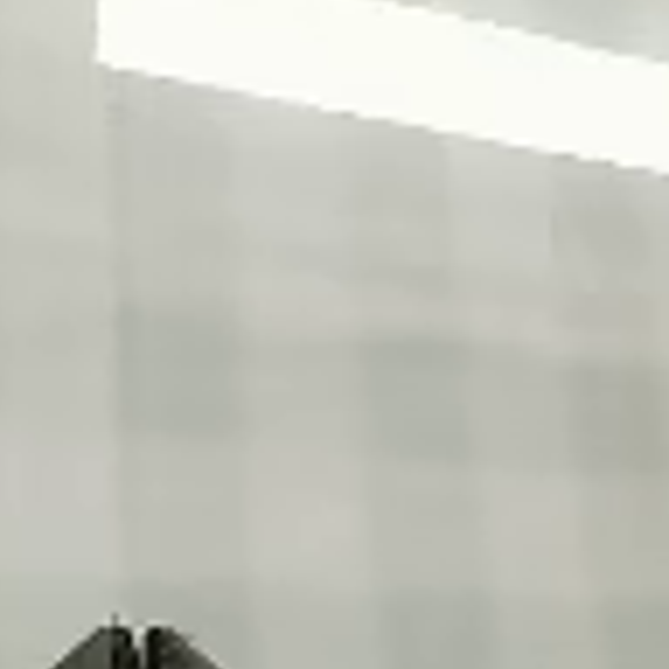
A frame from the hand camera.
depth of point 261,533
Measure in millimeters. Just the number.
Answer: 459
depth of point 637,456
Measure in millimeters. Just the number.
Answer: 533
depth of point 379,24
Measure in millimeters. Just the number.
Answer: 545
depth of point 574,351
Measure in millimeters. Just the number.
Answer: 535
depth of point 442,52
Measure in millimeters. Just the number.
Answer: 554
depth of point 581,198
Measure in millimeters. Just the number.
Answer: 558
